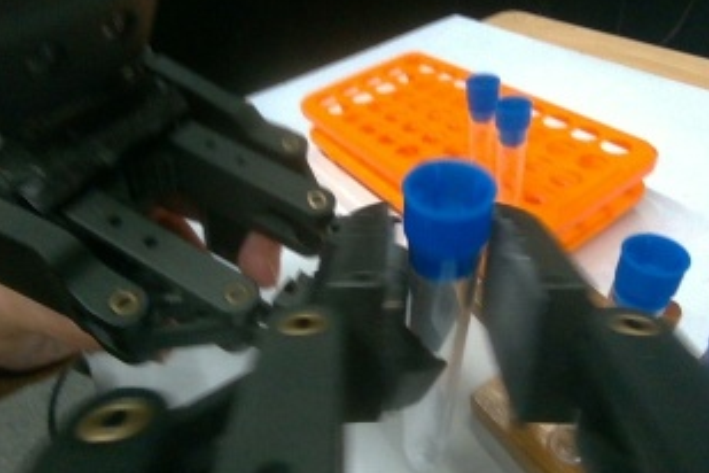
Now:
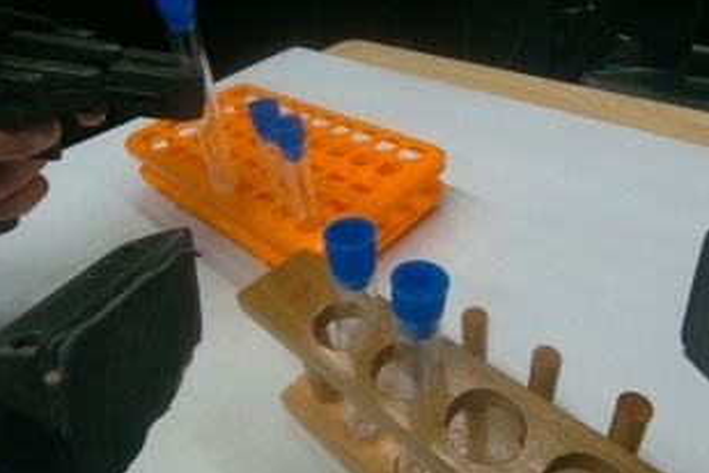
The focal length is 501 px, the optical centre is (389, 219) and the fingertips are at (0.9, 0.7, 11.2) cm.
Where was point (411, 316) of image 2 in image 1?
out of view
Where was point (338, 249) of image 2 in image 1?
[639, 270]
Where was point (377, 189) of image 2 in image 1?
[579, 184]
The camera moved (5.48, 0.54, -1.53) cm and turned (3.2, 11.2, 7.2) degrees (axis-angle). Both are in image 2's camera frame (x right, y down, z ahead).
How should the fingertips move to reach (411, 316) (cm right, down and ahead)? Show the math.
In image 1: out of view, so can't triangulate
Depth ≈ 13.6 cm
Right of the camera = (x - centre x) × depth / focal length = (411 - 389) × 13.6 / 501 = 0.6 cm
Down from the camera = (y - centre y) × depth / focal length = (316 - 219) × 13.6 / 501 = 2.6 cm
From the fingertips = (right, down, depth) - fingertips = (0.6, 2.6, 13.6) - (0.9, 0.7, 11.2) = (-0.3, 1.9, 2.4) cm
Is that point where the fingertips would close? no
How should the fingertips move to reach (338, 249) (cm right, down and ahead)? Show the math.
In image 1: (639, 270)
Lens distortion: small
Corrected for the turn = (639, 270) rotated by (-3.2, -11.2, -7.2) degrees = (533, 270)
Disparity in x = 533 - 338 = 195 px
Pixels from centre = 533 - 389 = 144 px
Depth = (focal length × move right - pixels from centre × move ahead) / disparity = (501 × 5.48 - 144 × (-1.53)) / 195 = (2745.48 - (-220.32)) / 195 = 2965.8 / 195 = 15.2 cm
Right of the camera = (x - centre x) × depth / focal length = (338 - 389) × 15.2 / 501 = -1.5 cm
Down from the camera = (y - centre y) × depth / focal length = (249 - 219) × 15.2 / 501 = 0.9 cm
From the fingertips = (right, down, depth) - fingertips = (-1.5, 0.9, 15.2) - (0.9, 0.7, 11.2) = (-2.4, 0.2, 4.0) cm
Is that point where the fingertips would close? no
